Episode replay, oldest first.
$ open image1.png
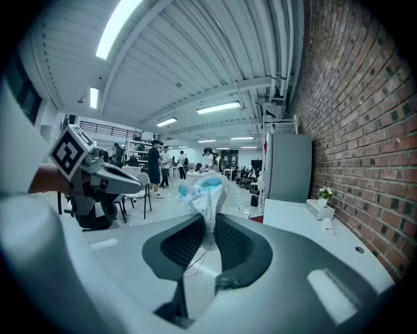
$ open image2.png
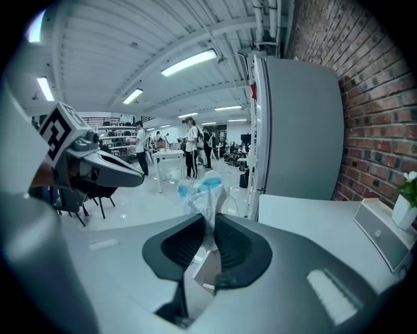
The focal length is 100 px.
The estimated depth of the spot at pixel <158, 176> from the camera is 6 feet.
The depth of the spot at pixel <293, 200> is 1 foot.
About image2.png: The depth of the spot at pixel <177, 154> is 6 feet.
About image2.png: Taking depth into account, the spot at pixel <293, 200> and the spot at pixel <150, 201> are 6 feet apart.
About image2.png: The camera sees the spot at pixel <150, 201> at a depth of 5 feet.
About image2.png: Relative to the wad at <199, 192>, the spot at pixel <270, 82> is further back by 1 foot.
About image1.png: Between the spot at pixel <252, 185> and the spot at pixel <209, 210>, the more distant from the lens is the spot at pixel <252, 185>.
